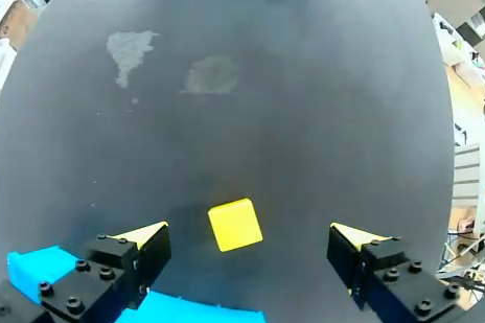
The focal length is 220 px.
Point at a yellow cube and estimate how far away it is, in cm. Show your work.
Position in the image: (235, 224)
Edge pixels: (212, 232), (256, 218)
Span in pixels = sqrt((256 - 212)^2 + (232 - 218)^2) = 46 px
Physical span: about 3.1 cm
Depth = focal length * physical span / span in pixels = 220 * 3.1 / 46 = 14.8 cm
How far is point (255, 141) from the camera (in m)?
0.184
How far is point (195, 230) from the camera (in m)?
0.167
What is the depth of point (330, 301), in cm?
16.2
